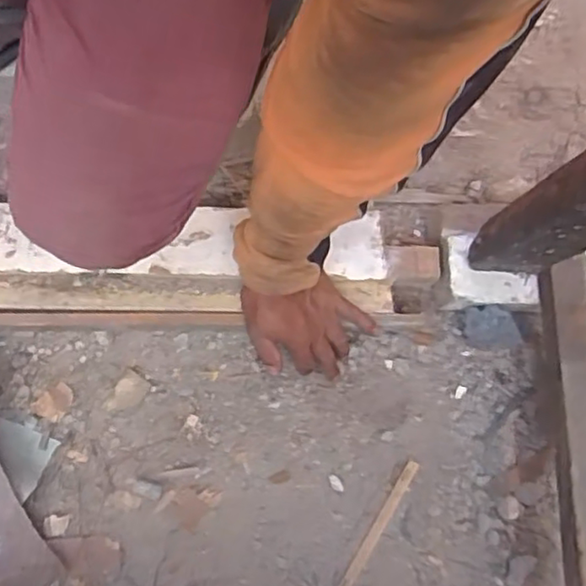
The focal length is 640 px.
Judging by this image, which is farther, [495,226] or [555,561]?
[555,561]

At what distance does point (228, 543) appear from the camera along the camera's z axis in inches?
27.25

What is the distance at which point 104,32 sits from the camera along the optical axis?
1.353 feet

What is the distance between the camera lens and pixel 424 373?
2.438ft

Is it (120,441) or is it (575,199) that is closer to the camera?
(575,199)

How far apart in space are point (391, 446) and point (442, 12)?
1.765ft

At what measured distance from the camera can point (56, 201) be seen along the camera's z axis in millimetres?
422

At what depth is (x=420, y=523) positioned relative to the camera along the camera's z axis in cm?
71.9

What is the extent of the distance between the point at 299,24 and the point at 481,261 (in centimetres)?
37.5

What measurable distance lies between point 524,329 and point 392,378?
14.9 cm

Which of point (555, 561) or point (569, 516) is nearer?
point (569, 516)

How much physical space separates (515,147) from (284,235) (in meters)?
0.388

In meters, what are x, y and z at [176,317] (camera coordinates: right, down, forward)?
(-0.126, 0.026, 0.672)

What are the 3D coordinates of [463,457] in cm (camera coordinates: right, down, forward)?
(18.7, 18.4, 73.3)

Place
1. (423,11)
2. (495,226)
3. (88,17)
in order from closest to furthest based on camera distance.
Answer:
(423,11) < (88,17) < (495,226)

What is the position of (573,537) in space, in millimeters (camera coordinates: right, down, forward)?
(260, 229, 627)

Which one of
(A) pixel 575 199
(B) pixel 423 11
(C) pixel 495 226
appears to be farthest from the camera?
(C) pixel 495 226

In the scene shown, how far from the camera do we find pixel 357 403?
730mm

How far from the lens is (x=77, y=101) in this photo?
16.29 inches

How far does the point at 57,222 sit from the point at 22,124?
0.078 meters

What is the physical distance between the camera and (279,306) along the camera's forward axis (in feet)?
2.105

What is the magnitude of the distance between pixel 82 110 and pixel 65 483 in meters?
0.448

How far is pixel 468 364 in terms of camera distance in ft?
2.438
